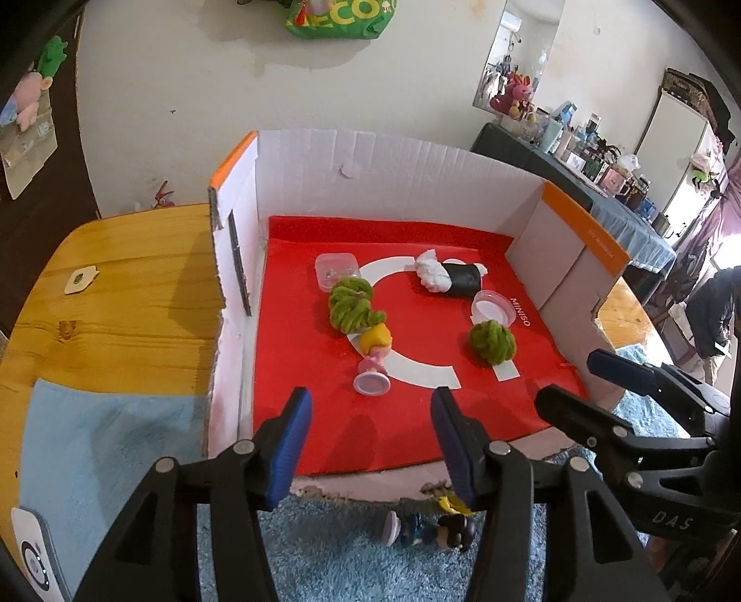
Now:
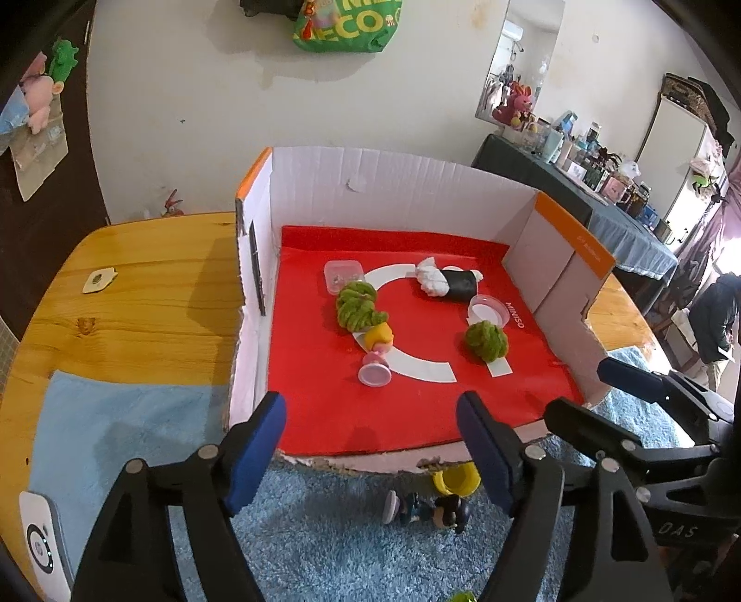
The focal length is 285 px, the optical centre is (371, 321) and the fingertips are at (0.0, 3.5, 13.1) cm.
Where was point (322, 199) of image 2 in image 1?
[313, 186]
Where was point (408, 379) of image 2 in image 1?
[409, 387]
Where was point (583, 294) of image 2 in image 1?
[594, 292]
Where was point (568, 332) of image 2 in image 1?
[577, 331]
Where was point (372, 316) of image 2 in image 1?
[368, 317]
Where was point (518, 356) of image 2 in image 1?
[525, 357]
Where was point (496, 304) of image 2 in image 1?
[501, 301]
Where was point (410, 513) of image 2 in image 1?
[412, 536]
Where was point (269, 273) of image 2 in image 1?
[255, 269]
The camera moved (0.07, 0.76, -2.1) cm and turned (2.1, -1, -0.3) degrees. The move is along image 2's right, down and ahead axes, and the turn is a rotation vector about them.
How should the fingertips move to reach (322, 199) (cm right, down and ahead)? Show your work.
Match in image 1: (313, 186)
Lens distortion: small
Corrected for the turn = (313, 186) rotated by (-2.1, 1, 0.3) degrees = (320, 199)
Shift in x = 320 - 322 = -2 px, too small to triangulate
Estimated depth ~ 24.0 cm
Right of the camera ~ -4.4 cm
Down from the camera ~ -11.1 cm
From the fingertips = (right, down, depth) - fingertips = (-4.4, -11.1, 24.0) - (0.0, 3.5, 13.1) = (-4.4, -14.6, 10.9) cm
Between the fingers? no
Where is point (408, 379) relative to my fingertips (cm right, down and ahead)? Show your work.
Match in image 1: (409, 387)
Lens distortion: small
Corrected for the turn = (409, 387) rotated by (-2.1, 1, 0.3) degrees = (414, 398)
Shift in y = 398 - 379 = 19 px
Pixels from centre = 398 - 321 = 77 px
Depth = (focal length * move down - pixels from centre * move ahead) / shift = (285 * 0.76 - 77 * (-2.1)) / 19 = (216.6 - (-161.7)) / 19 = 378.3 / 19 = 19.9 cm
Right of the camera ~ 2.7 cm
Down from the camera ~ 4.2 cm
From the fingertips = (right, down, depth) - fingertips = (2.7, 4.2, 19.9) - (0.0, 3.5, 13.1) = (2.7, 0.7, 6.8) cm
Between the fingers? no
